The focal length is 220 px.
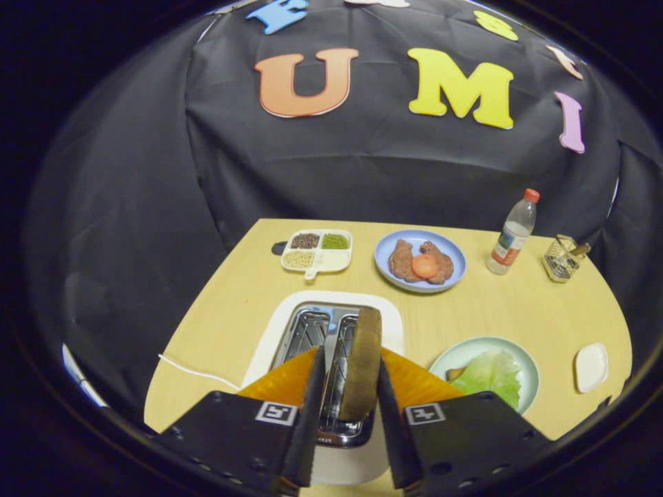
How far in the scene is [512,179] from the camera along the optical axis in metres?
0.530

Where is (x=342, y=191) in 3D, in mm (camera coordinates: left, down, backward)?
(-33, -207, -685)

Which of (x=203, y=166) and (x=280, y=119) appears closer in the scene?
(x=280, y=119)

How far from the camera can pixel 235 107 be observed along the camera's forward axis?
50.5 centimetres

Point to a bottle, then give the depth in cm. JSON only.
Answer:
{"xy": [513, 233], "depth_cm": 33.6}

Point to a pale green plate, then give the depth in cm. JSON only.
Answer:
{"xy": [458, 353], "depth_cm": 26.0}

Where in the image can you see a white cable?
(195, 373)

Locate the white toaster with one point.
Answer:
(292,324)

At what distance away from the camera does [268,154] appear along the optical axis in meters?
0.621

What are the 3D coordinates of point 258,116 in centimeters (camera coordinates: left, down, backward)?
(23.7, -46.5, -53.9)

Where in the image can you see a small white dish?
(591, 367)

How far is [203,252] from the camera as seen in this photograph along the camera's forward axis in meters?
0.723

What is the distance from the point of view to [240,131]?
1.851 ft

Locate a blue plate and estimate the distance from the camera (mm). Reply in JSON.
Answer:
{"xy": [389, 273], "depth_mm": 443}

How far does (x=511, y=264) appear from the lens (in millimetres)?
376

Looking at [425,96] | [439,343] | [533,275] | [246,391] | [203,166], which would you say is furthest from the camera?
[203,166]

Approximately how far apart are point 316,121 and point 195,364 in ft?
2.430

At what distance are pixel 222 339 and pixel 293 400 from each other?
1.124 ft

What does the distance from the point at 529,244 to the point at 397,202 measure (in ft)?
1.545

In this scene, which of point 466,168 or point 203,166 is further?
point 203,166

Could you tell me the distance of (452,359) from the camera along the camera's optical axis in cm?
25.6

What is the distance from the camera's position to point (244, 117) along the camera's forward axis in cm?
53.4

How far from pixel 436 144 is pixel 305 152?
1.301ft
